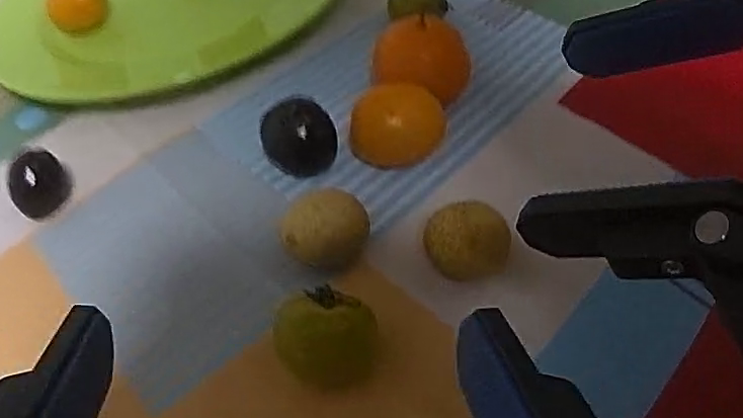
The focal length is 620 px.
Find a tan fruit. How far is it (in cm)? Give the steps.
Position in the image: (469, 235)
Edge pixels: (467, 201), (467, 280)
Size in the image = 280 - 201 = 79 px
Physical size ≈ 2.4 cm
Depth = focal length * physical size / size in the image = 620 * 2.4 / 79 = 18.8 cm
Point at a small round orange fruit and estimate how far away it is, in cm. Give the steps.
Position in the image: (395, 124)
Edge pixels: (349, 126), (445, 126)
Size in the image = 445 - 349 = 96 px
Physical size ≈ 3.5 cm
Depth = focal length * physical size / size in the image = 620 * 3.5 / 96 = 22.6 cm
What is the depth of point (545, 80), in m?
0.255
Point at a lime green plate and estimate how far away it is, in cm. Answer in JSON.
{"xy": [181, 24], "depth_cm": 32.6}
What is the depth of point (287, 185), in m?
0.235
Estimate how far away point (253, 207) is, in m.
0.229
